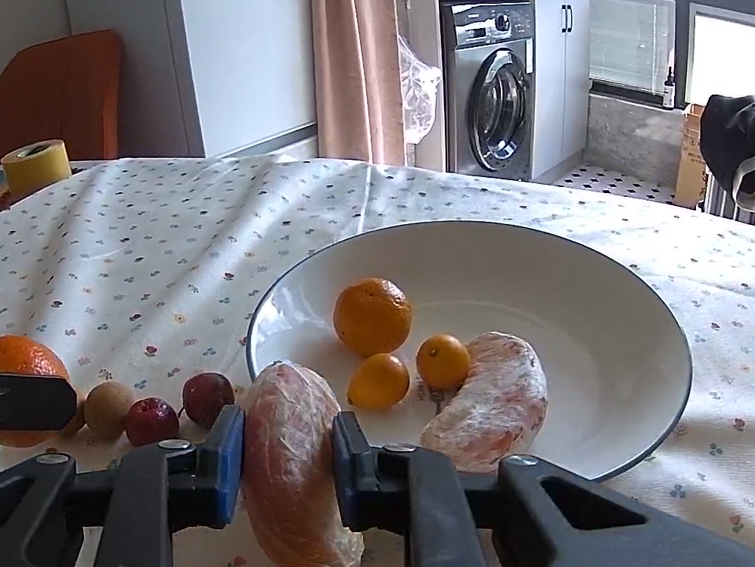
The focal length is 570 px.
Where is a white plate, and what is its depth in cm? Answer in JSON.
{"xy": [610, 347], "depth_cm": 24.9}
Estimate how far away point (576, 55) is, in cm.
215.6
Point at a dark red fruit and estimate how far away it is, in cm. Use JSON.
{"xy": [206, 391], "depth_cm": 25.3}
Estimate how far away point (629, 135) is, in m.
2.321
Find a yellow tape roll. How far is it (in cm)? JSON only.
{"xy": [34, 166], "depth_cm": 57.9}
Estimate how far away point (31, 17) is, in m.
1.225
